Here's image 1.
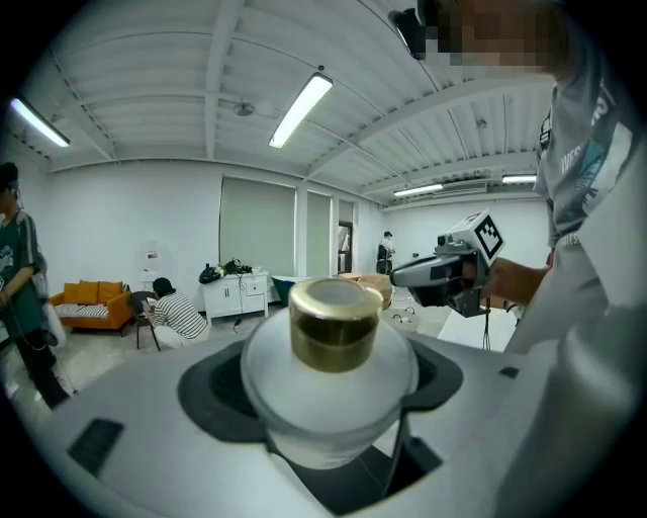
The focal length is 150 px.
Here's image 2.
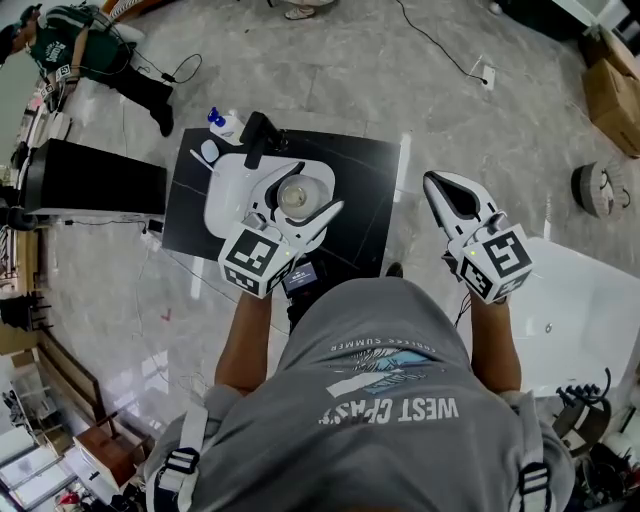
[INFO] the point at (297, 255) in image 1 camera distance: 3.26 meters.
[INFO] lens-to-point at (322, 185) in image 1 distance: 3.54 meters.
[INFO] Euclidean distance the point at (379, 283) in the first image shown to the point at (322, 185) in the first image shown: 2.64 meters.
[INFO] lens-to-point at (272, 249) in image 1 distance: 3.01 meters.
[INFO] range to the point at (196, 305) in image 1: 2.14 meters.
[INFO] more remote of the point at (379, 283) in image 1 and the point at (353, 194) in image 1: The point at (353, 194) in image 1.
